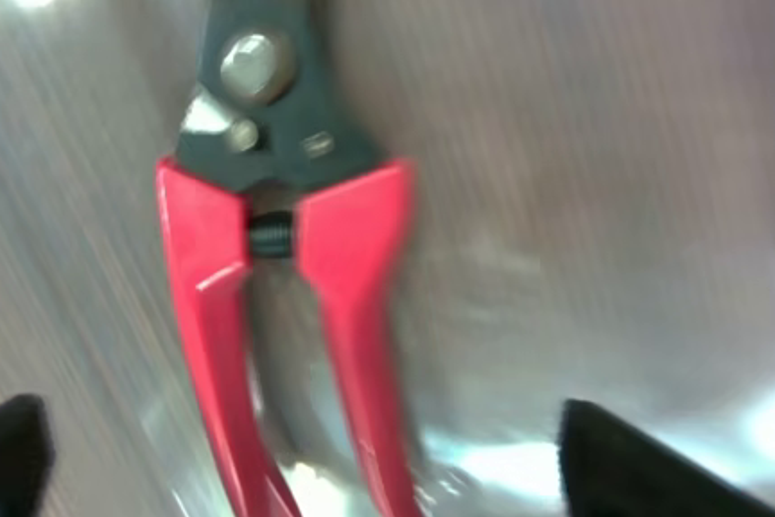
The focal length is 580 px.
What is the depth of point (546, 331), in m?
0.124
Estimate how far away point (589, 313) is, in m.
0.120
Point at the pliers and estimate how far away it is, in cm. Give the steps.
Location: (268, 133)
Edges: (162, 224), (407, 210)
Size in the image = sqrt((407 - 162)**2 + (224 - 210)**2) = 245 px
Real size ~ 4.8 cm
Depth = focal length * real size / size in the image = 580 * 4.8 / 245 = 11.4 cm
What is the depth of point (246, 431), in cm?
12.9
